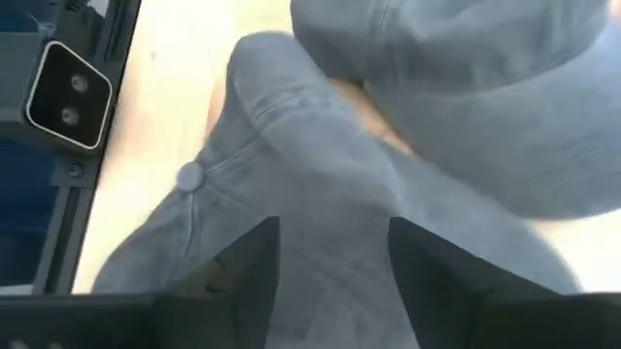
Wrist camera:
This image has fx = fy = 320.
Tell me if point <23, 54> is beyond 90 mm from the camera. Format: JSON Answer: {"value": true}
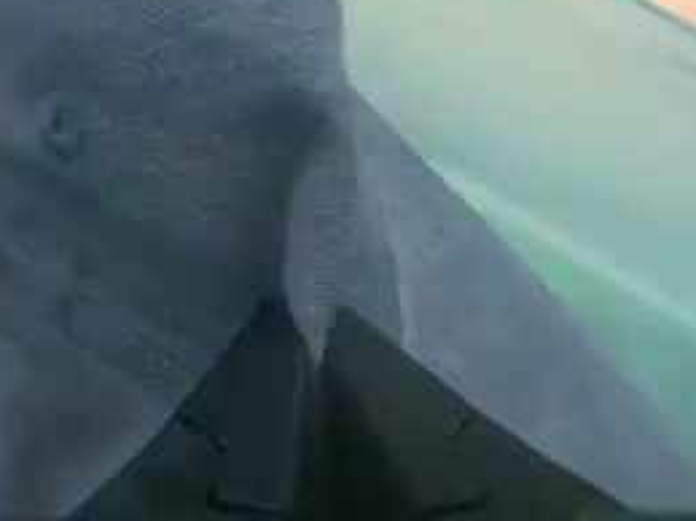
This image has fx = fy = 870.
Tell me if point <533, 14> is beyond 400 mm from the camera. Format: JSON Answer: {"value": false}
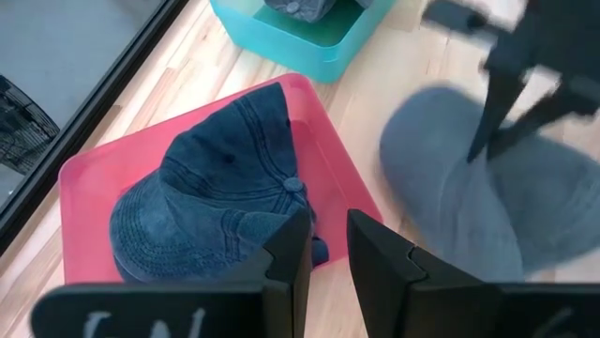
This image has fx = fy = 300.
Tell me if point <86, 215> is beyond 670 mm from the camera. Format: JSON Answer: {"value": false}
